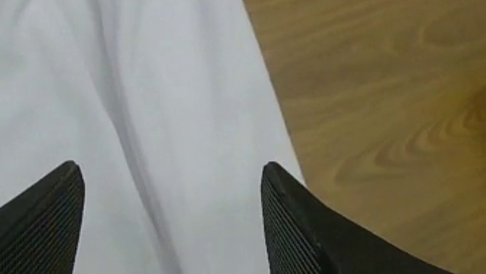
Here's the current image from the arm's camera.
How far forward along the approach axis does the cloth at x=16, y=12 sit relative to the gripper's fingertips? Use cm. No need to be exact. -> The cloth at x=16, y=12 is 14 cm ahead.
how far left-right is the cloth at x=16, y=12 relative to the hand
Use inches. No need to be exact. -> Close to 3 in left.
